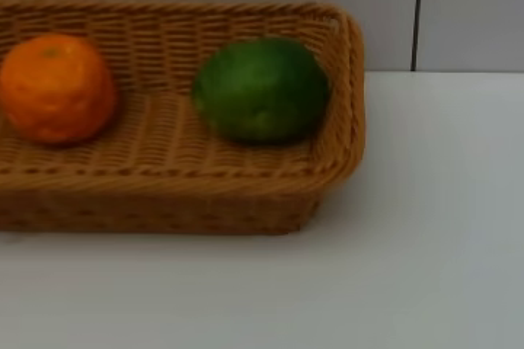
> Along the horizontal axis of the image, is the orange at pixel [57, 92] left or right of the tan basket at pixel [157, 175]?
Left
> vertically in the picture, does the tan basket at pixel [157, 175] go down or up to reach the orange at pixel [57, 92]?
Up
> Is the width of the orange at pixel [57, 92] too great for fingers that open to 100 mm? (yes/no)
No
